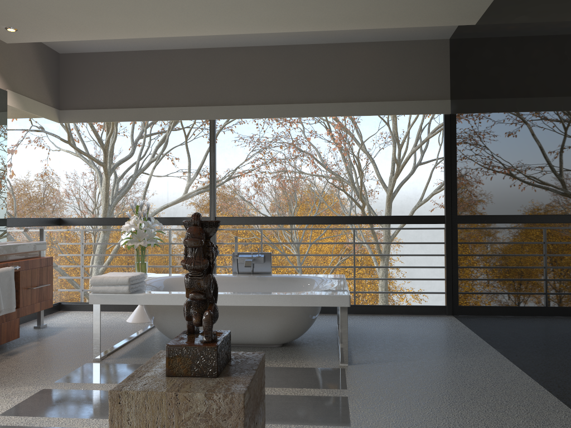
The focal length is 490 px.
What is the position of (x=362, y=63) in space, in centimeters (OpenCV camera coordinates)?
(85, -161, 545)

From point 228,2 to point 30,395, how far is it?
10.3ft

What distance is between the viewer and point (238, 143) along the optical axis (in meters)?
7.54

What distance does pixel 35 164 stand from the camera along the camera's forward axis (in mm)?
7380

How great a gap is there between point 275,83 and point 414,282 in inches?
137

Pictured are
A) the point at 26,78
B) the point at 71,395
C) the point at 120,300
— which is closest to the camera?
the point at 71,395

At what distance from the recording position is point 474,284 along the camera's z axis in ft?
14.8

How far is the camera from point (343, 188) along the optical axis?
16638mm

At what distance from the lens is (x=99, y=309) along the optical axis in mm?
3718

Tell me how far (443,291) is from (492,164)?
3521mm

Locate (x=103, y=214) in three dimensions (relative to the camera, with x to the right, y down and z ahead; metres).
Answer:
(-6.25, 0.20, 17.03)

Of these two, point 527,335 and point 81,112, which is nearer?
point 527,335

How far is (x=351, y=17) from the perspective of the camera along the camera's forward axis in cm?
425

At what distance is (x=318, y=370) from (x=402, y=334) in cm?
133

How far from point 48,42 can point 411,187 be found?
5.08 meters

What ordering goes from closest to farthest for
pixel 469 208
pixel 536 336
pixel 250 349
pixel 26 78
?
pixel 536 336 → pixel 250 349 → pixel 469 208 → pixel 26 78

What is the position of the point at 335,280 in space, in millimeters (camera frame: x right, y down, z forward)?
(447, 637, 4432)

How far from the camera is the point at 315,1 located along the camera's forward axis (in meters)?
3.94

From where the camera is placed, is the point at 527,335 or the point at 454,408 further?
the point at 527,335

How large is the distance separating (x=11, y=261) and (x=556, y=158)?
4.23m

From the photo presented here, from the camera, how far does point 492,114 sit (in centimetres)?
398

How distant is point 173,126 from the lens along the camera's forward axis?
744 inches
